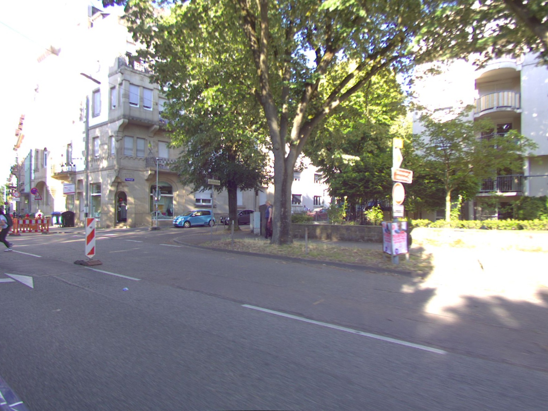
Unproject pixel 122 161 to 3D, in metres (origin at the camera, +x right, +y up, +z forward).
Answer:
(-12.15, 3.41, 26.78)

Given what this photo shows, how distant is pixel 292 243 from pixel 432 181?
14.3 meters

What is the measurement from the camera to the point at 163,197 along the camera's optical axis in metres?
29.8

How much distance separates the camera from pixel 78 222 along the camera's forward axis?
3047 cm

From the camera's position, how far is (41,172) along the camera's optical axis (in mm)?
33915

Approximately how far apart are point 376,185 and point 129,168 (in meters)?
19.1

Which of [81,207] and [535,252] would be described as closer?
[535,252]

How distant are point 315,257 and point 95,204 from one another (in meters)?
25.5

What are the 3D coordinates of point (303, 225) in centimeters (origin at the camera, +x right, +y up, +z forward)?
(143, -98, 1686)

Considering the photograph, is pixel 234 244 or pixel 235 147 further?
pixel 235 147

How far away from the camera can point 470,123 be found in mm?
16799

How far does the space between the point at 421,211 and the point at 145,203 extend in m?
21.7

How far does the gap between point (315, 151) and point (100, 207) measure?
21.4 meters

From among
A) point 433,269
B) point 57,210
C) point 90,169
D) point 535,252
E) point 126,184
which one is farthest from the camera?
point 57,210

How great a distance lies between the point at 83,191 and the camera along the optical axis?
30906mm

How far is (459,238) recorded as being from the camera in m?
12.3

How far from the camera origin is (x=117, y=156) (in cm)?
2655

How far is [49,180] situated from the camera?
107 feet

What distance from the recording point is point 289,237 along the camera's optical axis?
12967 mm

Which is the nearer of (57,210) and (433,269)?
(433,269)

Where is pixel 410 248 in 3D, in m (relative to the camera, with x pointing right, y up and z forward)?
(3.80, -1.15, 9.70)

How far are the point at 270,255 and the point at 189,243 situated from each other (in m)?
5.94

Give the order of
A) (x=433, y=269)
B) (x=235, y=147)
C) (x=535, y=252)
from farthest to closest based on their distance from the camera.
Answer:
(x=235, y=147) > (x=535, y=252) > (x=433, y=269)
